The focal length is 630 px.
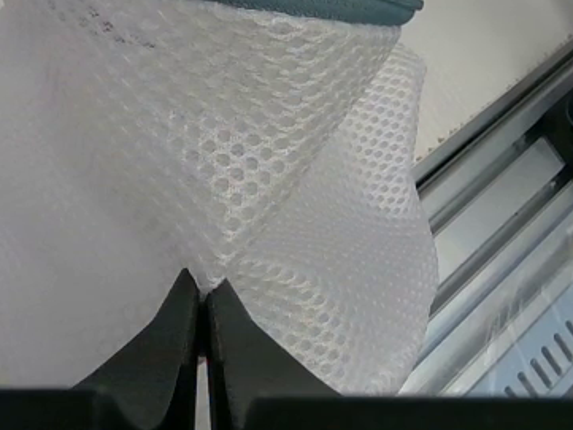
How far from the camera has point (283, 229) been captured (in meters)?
0.162

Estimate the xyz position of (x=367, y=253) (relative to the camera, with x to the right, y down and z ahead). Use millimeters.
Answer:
(22, 11, 177)

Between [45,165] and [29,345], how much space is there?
0.051 meters

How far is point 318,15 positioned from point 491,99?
246mm

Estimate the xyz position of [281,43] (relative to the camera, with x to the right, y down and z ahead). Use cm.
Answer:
(-0.1, -3.7, 13.7)

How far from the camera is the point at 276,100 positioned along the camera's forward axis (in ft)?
0.465

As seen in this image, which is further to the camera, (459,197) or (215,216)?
(459,197)

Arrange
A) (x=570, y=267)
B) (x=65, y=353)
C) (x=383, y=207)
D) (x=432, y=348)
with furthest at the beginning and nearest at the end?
(x=570, y=267)
(x=432, y=348)
(x=383, y=207)
(x=65, y=353)

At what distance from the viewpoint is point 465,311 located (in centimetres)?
32.5

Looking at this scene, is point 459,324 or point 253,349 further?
point 459,324

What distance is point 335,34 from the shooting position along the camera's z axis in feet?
0.466

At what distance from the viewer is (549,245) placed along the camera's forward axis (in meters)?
0.353

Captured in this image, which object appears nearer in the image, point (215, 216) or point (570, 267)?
point (215, 216)

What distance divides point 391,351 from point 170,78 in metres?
0.095

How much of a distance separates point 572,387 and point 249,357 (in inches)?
11.80

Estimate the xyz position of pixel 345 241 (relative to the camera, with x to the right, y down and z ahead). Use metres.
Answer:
(0.016, 0.007, 0.174)

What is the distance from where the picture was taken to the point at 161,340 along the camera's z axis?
3.98 inches

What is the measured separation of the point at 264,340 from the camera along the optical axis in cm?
10.3

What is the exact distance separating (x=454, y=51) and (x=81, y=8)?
0.261m

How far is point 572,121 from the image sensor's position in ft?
1.193

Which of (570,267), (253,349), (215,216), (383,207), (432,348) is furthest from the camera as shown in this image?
(570,267)

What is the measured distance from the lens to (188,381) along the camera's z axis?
0.089 metres

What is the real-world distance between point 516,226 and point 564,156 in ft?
0.181
